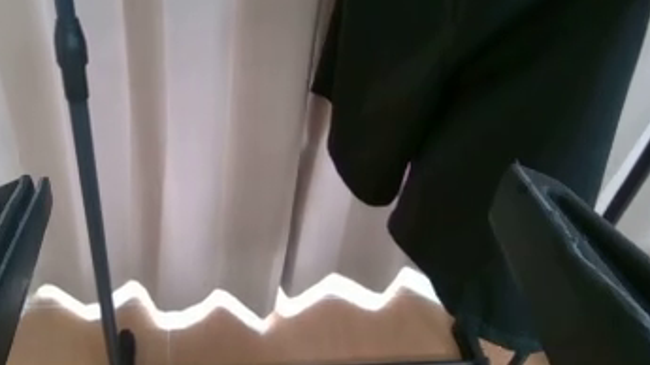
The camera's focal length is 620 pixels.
how far between pixel (276, 239) and pixel (87, 349)
Use metres. No need to be exact.

Looks like 0.5 metres.

In the actual world, pixel (490, 57) is how far from pixel (430, 239)? Use metres. No need to be exact.

~0.2 metres

Please report the distance between the lens and pixel (70, 271). Use metres. No need to be exact.

1.3 metres.

What is the depth value of pixel (430, 239)? Use metres. No need to be exact.

0.7 metres, roughly.

How far is pixel (379, 262) from where the picture was taken? Use metres. No need to be exact.

Approximately 1.4 metres.

Depth reading at pixel (93, 328)? Use metres. No need to be exact.

It's roughly 1.3 metres from the lens.

Checking: how far is pixel (276, 239) from my camera right now? Use metres. No need to be exact.

About 1.3 metres.

What distance is there between pixel (93, 328) and pixel (379, 262)? Use metres. No need to be exact.

About 0.7 metres apart.

